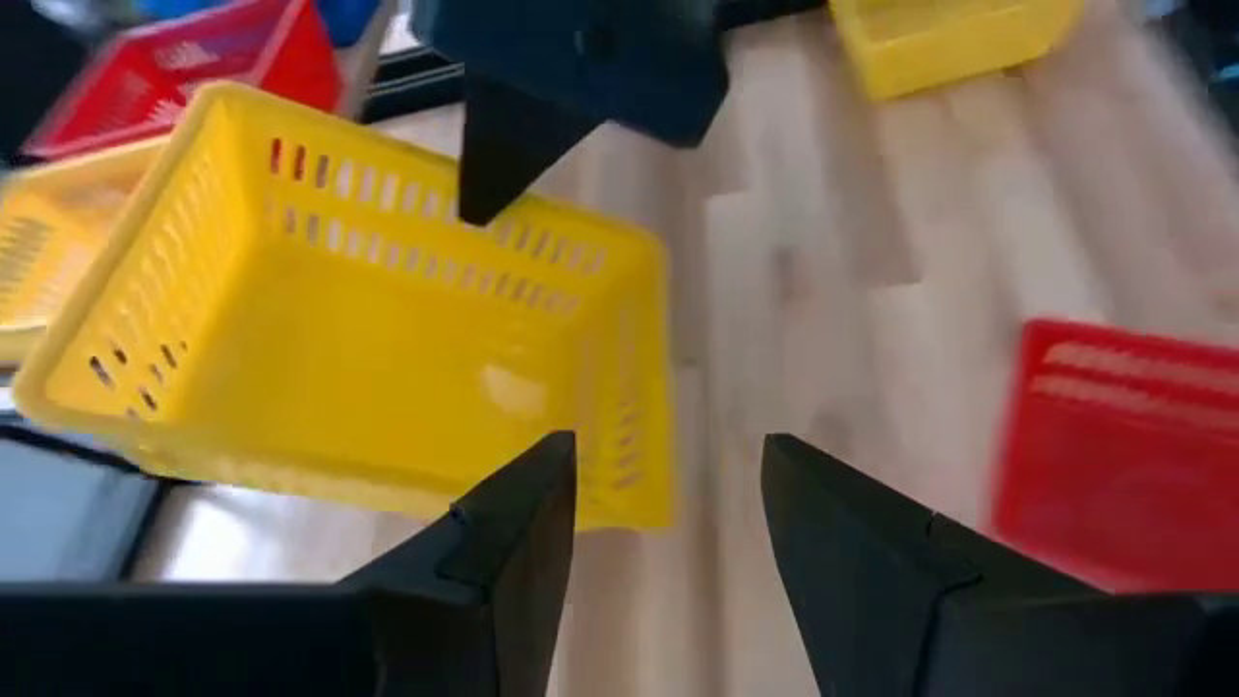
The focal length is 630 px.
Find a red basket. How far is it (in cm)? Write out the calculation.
Pixel: (169, 55)
Edge pixels: (63, 96), (330, 48)
Apparent size = √((330 − 63)² + (96 − 48)²) = 271 px
Real size ≈ 16.5 cm
Depth = focal length × real size / apparent size = 630 × 16.5 / 271 = 38.4 cm
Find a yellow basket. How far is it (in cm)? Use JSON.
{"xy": [324, 345], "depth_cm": 22.1}
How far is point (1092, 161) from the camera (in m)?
0.400
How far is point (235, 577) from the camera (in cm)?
41.4
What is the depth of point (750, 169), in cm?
47.8
